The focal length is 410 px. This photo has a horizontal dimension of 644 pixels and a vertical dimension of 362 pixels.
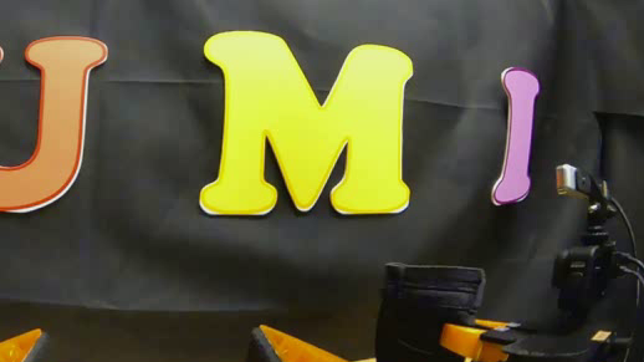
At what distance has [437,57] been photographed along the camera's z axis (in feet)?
2.136

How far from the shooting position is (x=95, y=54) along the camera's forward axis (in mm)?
427

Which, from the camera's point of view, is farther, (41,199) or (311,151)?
(311,151)

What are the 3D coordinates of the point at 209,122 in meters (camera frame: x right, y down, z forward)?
(-0.147, -0.089, 0.508)

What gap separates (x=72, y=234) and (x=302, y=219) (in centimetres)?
32.4

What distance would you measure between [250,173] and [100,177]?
0.203m

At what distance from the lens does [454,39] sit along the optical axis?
664mm

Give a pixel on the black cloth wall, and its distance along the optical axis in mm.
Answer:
(134, 269), 482 mm

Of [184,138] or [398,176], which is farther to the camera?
[398,176]

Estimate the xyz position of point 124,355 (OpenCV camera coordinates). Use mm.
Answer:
(-281, 316, 511)

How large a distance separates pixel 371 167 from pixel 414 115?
0.417 feet

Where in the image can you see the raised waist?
(427, 319)

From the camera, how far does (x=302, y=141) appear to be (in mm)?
564

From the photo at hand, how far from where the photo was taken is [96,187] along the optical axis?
1.460 feet

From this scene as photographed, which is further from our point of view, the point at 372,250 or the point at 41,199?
the point at 372,250

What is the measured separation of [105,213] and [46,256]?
0.110 m

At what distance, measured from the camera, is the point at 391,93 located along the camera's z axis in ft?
2.036

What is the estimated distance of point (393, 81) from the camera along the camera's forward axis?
2.040 ft

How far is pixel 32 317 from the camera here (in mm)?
425
